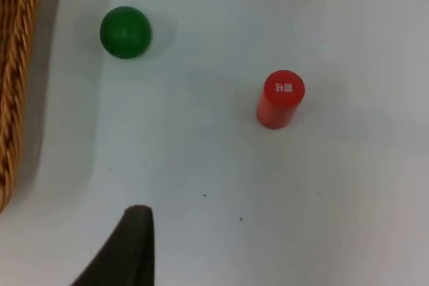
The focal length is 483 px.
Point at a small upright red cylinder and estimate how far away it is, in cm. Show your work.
Location: (279, 100)
Endpoints: (260, 93), (297, 106)
Size in pixels = √((297 − 260)² + (106 − 93)²) = 39 px
Actual size ≈ 2.7 cm
Depth = focal length × actual size / size in pixels = 483 × 2.7 / 39 = 33.4 cm
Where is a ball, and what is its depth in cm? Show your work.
Location: (125, 31)
Endpoints: (99, 33), (152, 33)
Size in pixels = 152 − 99 = 53 px
Actual size ≈ 4.4 cm
Depth = focal length × actual size / size in pixels = 483 × 4.4 / 53 = 40.1 cm
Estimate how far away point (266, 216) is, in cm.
37.1
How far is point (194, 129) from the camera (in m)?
0.399
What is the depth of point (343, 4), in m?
0.426
